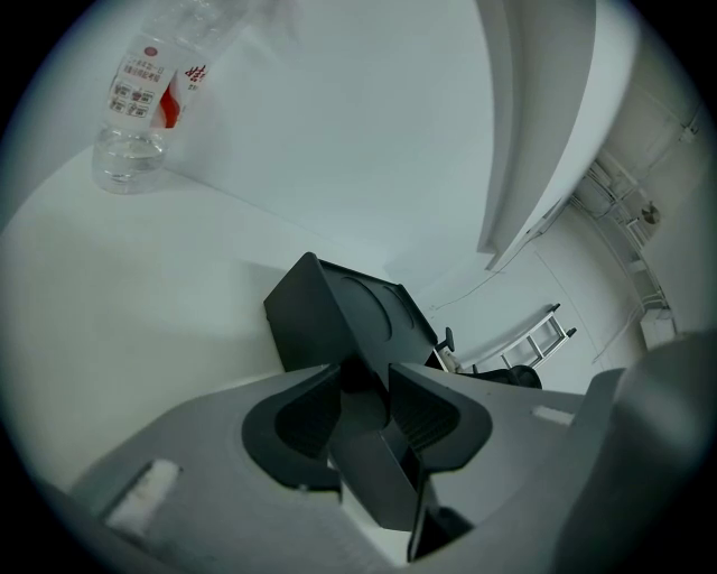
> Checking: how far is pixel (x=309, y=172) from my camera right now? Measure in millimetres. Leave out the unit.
243
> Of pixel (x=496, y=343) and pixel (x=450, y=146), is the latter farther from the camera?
nope
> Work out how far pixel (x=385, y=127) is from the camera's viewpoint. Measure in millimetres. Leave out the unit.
224
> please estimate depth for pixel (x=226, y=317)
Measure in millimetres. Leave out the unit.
122
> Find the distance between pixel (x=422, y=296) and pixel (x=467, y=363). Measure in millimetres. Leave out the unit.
1038
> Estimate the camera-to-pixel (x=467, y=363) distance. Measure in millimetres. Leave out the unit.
1692
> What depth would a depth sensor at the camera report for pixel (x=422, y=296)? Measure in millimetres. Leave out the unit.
1627
